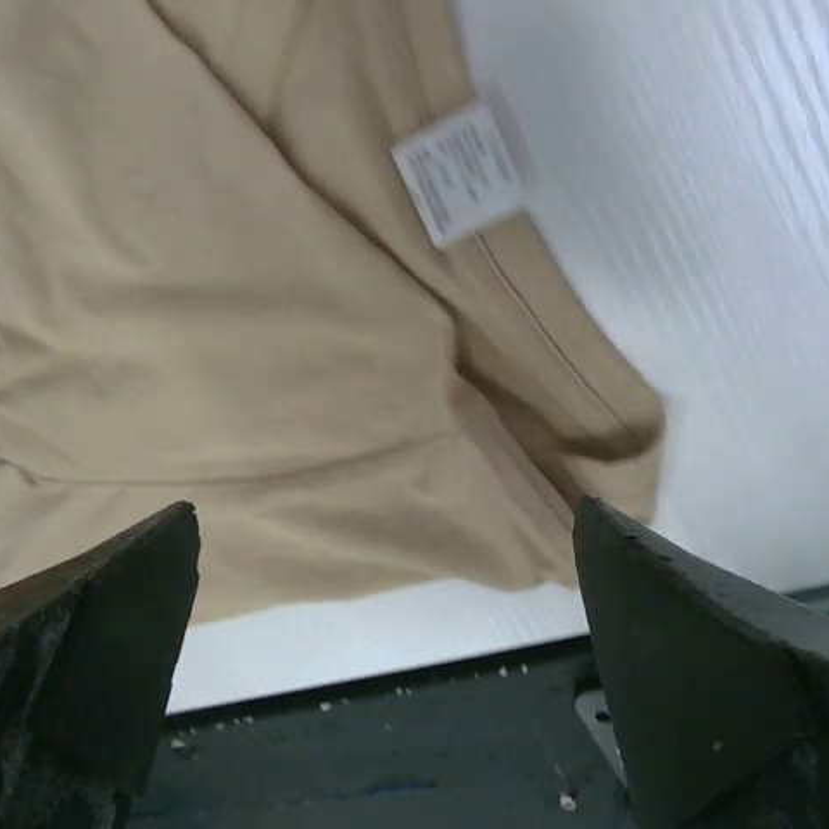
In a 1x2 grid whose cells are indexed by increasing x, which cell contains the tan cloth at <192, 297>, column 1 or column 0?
column 0
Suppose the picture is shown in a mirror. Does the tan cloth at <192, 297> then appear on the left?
no
